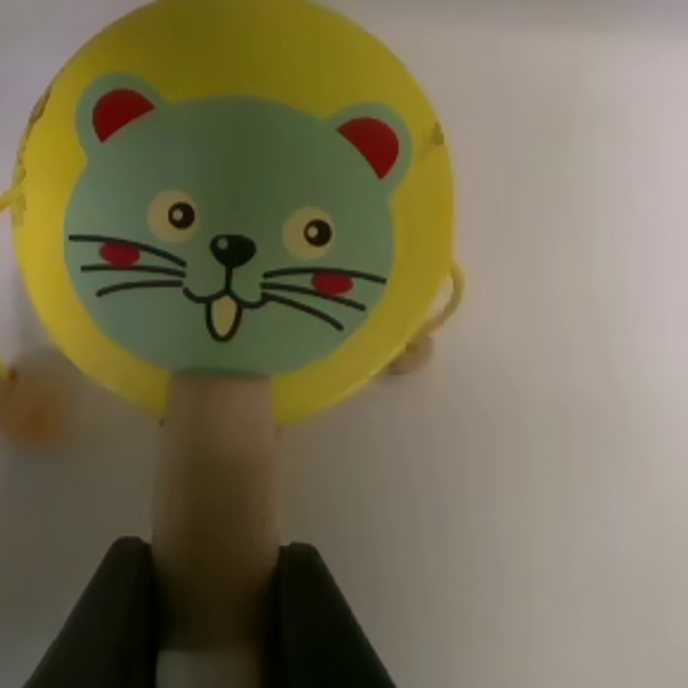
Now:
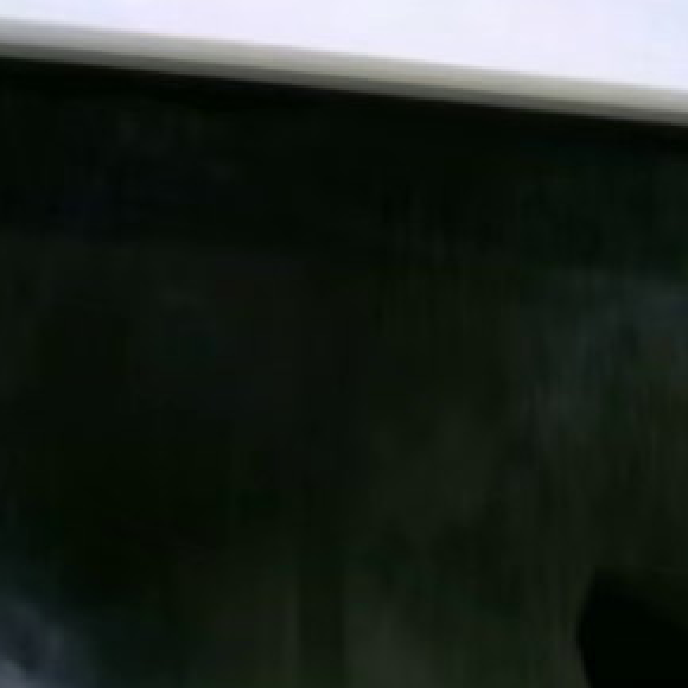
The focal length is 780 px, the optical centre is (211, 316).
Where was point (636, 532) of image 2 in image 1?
out of view
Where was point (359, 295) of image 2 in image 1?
out of view
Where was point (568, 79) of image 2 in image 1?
out of view
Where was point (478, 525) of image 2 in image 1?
out of view
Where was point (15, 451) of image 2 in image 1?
out of view
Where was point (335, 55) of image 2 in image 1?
out of view
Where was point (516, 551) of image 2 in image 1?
out of view
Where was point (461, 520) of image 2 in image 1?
out of view
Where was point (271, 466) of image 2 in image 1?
out of view
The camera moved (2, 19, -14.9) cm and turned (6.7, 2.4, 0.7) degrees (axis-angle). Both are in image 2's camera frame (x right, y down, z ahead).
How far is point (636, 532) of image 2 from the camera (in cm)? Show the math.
Match in image 1: out of view, so can't triangulate
Depth ≈ 31.7 cm
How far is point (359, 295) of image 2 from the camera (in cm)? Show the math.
Match in image 1: out of view, so can't triangulate
Depth ≈ 33.2 cm
